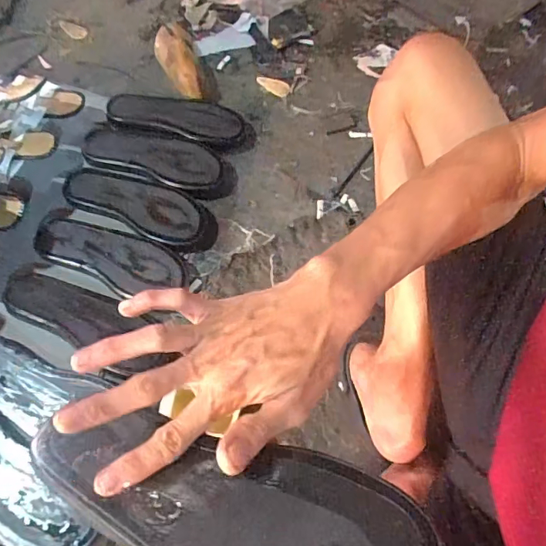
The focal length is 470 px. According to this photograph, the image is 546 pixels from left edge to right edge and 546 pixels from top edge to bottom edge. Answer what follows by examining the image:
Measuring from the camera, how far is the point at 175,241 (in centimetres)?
75.0

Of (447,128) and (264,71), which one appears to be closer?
(447,128)

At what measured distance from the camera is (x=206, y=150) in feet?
2.774

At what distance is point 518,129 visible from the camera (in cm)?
40.7

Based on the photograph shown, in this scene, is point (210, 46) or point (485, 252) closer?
point (485, 252)

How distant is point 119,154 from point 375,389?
0.585m

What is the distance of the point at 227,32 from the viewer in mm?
1013

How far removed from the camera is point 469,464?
18.18 inches

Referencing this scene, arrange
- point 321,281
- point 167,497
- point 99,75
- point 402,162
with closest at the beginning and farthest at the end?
point 167,497 → point 321,281 → point 402,162 → point 99,75

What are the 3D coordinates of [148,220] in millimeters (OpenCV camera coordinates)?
(-201, -85, 756)

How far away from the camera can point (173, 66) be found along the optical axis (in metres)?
0.925

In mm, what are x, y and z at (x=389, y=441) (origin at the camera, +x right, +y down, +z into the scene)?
(136, 197, 552)

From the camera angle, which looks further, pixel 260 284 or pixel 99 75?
pixel 99 75

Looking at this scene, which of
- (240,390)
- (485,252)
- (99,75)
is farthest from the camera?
(99,75)

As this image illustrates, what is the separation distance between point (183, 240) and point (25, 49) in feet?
2.012

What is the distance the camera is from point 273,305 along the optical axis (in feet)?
1.096

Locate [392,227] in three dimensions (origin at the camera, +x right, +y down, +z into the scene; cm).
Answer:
(9.3, -3.5, 37.1)

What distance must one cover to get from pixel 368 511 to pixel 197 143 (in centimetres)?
70.8

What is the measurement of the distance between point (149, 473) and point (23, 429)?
15.66 inches

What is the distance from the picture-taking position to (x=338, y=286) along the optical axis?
336 millimetres

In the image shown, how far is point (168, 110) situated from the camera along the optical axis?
33.55 inches

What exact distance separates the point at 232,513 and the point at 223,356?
9.4 centimetres

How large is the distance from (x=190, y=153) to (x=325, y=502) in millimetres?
679
